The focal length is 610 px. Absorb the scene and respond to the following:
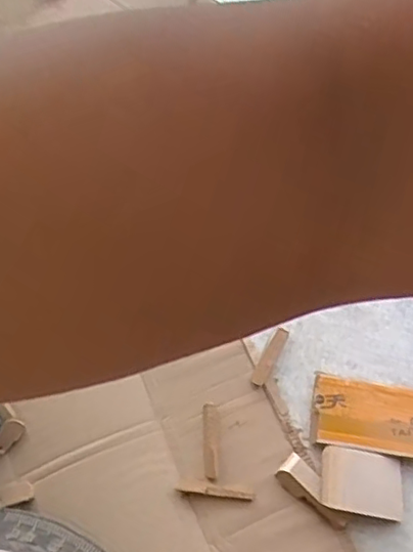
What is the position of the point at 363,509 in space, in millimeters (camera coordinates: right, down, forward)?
(130, 193, 511)

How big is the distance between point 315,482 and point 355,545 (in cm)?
5.8

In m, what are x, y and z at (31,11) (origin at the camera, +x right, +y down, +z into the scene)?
(-0.239, -0.359, 0.833)

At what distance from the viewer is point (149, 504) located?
530 mm

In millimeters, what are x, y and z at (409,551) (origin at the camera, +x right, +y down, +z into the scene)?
(169, 229, 514)

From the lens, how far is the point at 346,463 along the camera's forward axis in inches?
20.78

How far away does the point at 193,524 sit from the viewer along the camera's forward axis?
0.526m

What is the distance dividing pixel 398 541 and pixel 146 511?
0.213m

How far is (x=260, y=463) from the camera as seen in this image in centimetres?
55.4

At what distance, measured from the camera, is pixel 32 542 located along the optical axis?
1.585 feet

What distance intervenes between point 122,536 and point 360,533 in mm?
199

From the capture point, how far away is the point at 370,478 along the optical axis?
0.529 metres

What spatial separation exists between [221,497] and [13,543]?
0.171 m

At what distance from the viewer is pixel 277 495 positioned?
53.8cm

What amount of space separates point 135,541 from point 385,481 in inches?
8.60

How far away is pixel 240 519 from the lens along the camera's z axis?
527 millimetres

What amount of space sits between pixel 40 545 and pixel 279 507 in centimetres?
19.8

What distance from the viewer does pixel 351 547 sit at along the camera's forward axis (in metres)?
0.516
